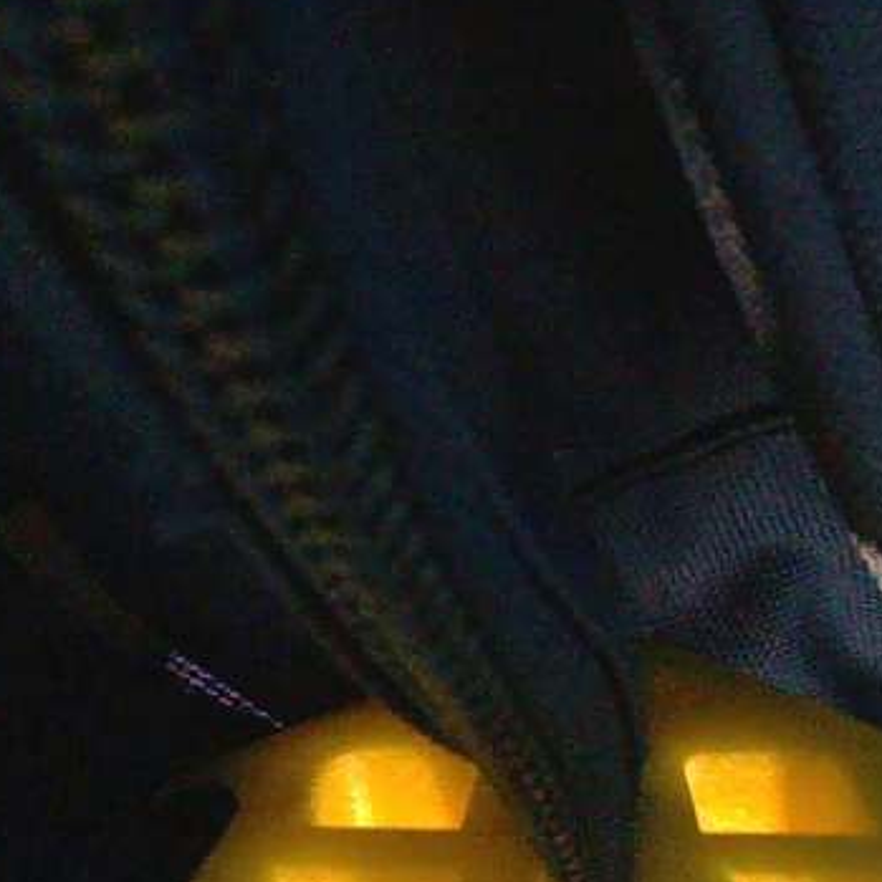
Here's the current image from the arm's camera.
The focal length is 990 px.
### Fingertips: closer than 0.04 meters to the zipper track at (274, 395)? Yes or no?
No.

